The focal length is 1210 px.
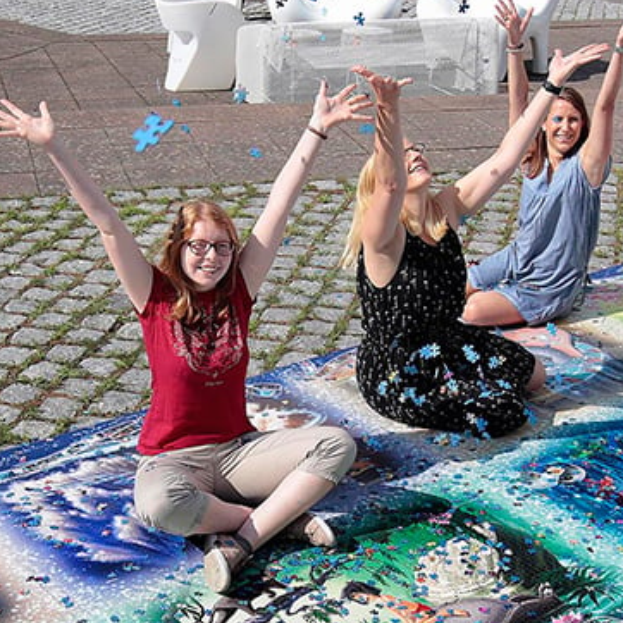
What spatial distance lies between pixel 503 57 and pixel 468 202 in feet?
24.0

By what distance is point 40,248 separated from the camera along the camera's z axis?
7423 mm

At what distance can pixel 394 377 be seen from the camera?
16.8 feet

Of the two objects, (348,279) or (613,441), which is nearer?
(613,441)

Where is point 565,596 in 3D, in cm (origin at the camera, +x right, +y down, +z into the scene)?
(86, 97, 401)

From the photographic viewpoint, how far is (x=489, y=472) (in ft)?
15.8

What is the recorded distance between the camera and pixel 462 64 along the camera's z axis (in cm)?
1170

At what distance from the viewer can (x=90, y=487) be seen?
15.4ft

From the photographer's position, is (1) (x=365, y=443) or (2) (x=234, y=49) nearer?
(1) (x=365, y=443)

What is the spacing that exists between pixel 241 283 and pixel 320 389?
4.40 feet

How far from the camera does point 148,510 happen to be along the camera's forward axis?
4.12m

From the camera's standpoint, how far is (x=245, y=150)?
373 inches

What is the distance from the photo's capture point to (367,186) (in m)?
4.71

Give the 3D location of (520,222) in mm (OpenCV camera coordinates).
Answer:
(1065, -450, 6180)

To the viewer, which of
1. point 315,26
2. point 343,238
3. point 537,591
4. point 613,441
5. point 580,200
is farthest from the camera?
point 315,26

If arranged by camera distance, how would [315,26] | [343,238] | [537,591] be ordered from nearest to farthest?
[537,591]
[343,238]
[315,26]

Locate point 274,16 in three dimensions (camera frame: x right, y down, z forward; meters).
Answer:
(-0.37, -3.04, 12.98)

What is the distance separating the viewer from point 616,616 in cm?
388

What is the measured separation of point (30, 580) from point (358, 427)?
5.36ft

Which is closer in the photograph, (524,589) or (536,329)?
(524,589)

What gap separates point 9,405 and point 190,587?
1.74 m

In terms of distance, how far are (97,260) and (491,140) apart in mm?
3978

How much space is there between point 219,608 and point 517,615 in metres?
0.98
